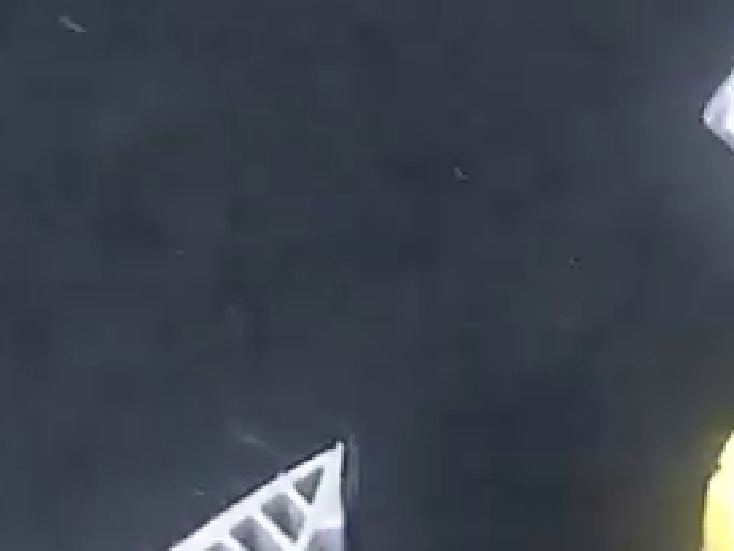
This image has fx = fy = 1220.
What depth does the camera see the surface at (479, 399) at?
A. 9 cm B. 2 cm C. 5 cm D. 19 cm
D
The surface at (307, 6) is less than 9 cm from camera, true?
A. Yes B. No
B
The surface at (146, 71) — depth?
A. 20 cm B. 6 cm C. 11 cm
A
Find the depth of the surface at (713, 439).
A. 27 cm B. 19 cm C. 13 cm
B
